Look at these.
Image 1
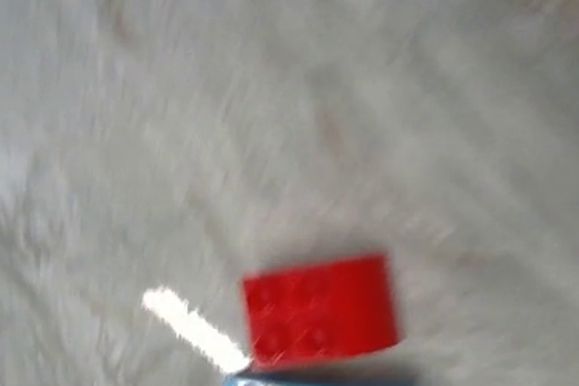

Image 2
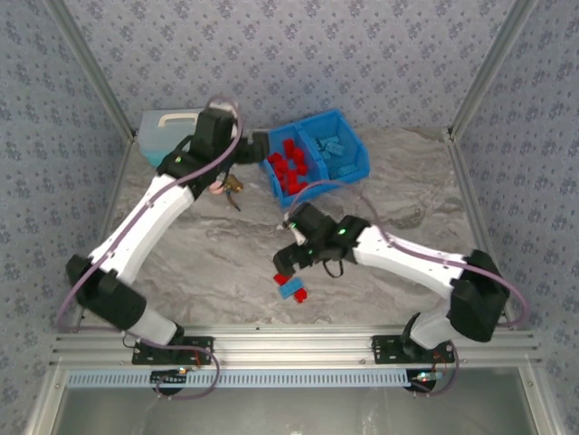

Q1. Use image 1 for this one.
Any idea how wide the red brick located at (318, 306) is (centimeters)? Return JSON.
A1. {"estimate_cm": 3.2}

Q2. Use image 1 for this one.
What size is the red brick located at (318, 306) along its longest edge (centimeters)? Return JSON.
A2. {"estimate_cm": 4.9}

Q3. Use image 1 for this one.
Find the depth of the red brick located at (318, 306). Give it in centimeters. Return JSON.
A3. {"estimate_cm": 19.4}

